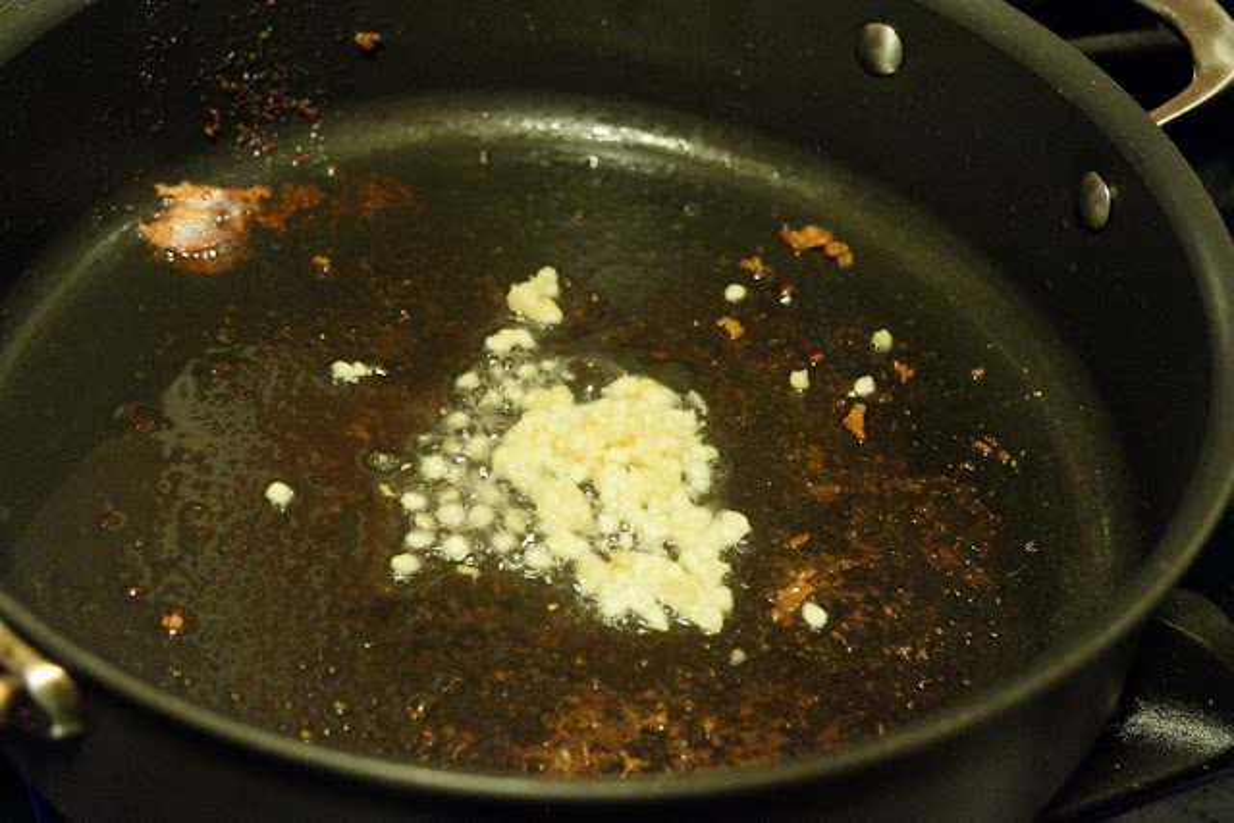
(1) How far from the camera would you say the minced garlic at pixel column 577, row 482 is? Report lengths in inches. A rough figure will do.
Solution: Roughly 17 inches.
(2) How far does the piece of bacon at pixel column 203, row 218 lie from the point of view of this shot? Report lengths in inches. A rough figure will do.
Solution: 19 inches or so.
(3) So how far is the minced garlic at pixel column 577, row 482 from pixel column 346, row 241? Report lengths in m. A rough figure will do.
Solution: Close to 0.10 meters.
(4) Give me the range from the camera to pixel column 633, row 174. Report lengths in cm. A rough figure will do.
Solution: About 52 centimeters.
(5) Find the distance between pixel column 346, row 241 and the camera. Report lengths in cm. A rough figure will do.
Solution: I'd estimate 49 centimeters.
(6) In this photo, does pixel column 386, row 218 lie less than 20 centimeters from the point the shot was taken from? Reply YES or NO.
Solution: NO
